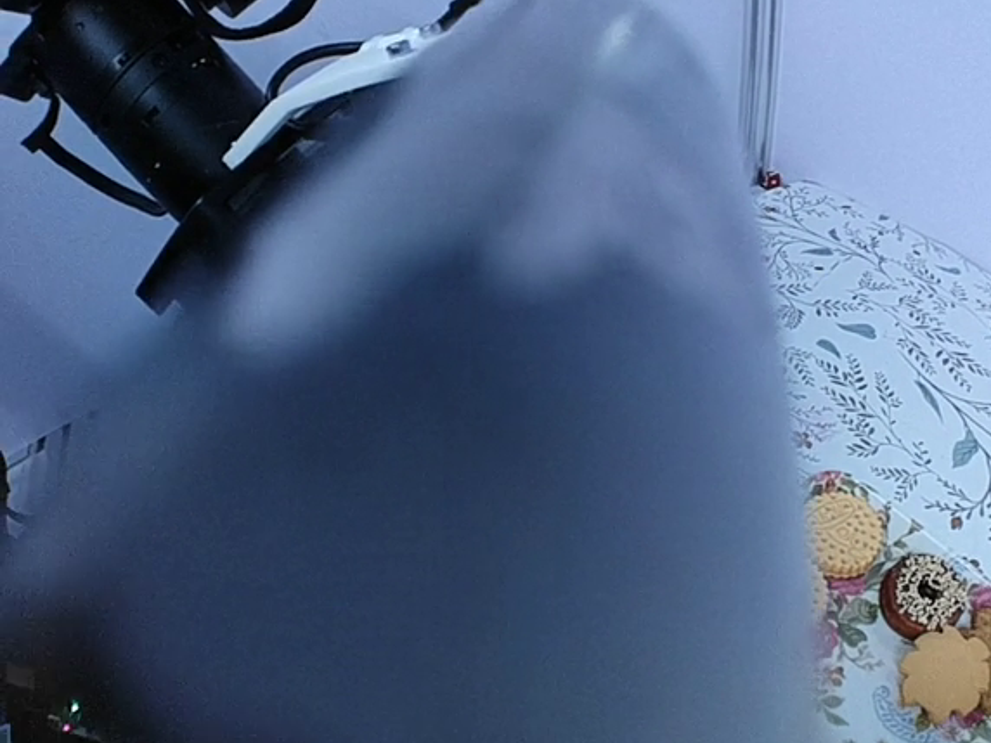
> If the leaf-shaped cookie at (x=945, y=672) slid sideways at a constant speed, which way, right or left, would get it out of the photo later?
Left.
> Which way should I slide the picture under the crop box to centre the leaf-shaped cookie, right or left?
Left.
